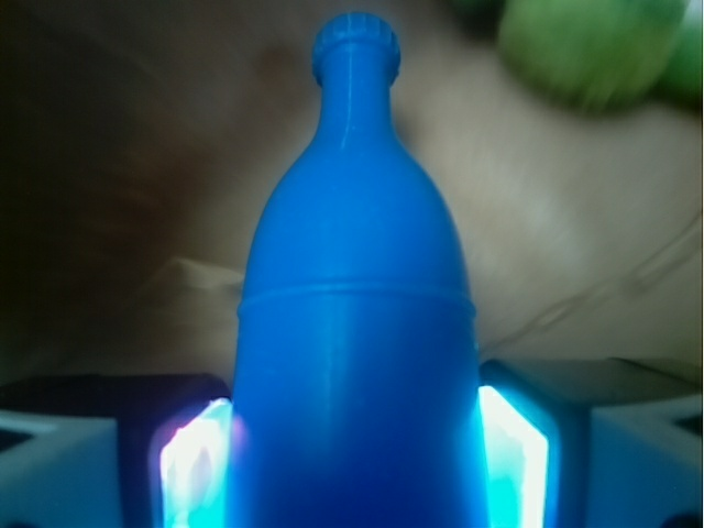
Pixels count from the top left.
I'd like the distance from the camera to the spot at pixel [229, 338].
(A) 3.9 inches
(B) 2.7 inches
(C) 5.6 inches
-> (A)
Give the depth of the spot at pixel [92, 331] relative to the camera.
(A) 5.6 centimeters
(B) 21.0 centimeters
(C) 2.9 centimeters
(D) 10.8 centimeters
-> (D)
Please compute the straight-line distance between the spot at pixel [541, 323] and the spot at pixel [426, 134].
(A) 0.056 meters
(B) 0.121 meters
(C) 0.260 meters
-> (A)
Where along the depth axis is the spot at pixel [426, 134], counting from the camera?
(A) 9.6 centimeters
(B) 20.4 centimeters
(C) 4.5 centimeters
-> (A)
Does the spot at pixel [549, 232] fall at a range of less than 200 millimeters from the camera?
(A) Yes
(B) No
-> (A)
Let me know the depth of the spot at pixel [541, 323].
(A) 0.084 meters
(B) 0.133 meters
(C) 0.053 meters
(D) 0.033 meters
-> (A)
